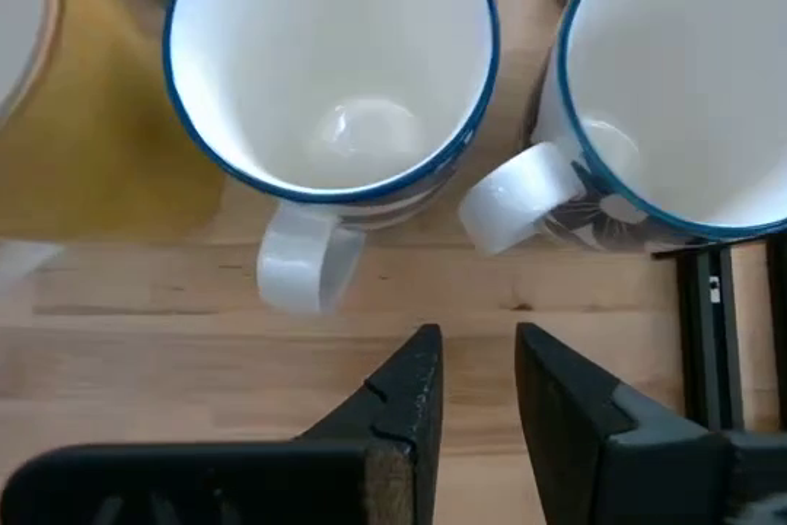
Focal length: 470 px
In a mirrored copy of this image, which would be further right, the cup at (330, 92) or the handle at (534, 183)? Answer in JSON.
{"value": "the cup"}
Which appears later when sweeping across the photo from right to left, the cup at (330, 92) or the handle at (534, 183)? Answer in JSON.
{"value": "the cup"}
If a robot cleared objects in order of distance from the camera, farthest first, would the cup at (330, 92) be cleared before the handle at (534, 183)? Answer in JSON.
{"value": "yes"}
